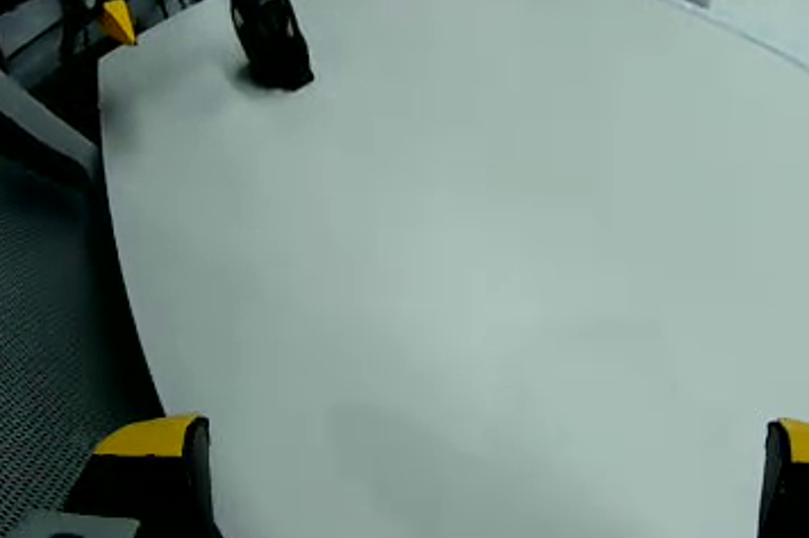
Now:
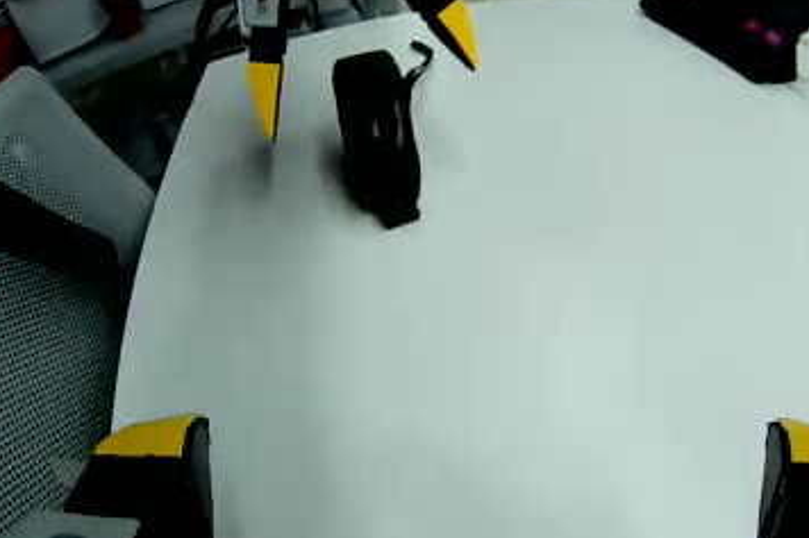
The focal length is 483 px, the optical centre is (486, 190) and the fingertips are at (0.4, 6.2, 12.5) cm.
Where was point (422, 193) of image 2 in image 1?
[312, 62]
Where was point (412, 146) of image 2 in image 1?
[299, 33]
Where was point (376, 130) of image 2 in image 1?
[274, 23]
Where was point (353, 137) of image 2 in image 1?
[258, 34]
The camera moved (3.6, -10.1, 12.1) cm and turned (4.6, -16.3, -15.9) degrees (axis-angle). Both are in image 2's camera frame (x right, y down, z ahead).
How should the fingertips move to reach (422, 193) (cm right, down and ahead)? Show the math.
Same point in image 1: (312, 62)
Lens distortion: too large to triangulate
Estimated depth: about 31.6 cm
Right of the camera = (x - centre x) * depth / focal length = (422 - 486) * 31.6 / 483 = -4.2 cm
Down from the camera = (y - centre y) * depth / focal length = (193 - 190) * 31.6 / 483 = 0.2 cm
From the fingertips = (right, down, depth) - fingertips = (-4.2, 0.2, 31.6) - (0.4, 6.2, 12.5) = (-4.6, -6.0, 19.1) cm
Would the fingertips close on that exact spot? no
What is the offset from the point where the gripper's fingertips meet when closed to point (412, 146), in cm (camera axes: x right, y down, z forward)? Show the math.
Same point in image 1: (299, 33)
Lens distortion: too large to triangulate
Estimated depth: about 30.1 cm
Right of the camera = (x - centre x) * depth / focal length = (412 - 486) * 30.1 / 483 = -4.6 cm
Down from the camera = (y - centre y) * depth / focal length = (146 - 190) * 30.1 / 483 = -2.7 cm
From the fingertips = (right, down, depth) - fingertips = (-4.6, -2.7, 30.1) - (0.4, 6.2, 12.5) = (-5.0, -8.9, 17.6) cm
Would the fingertips close on that exact spot? no
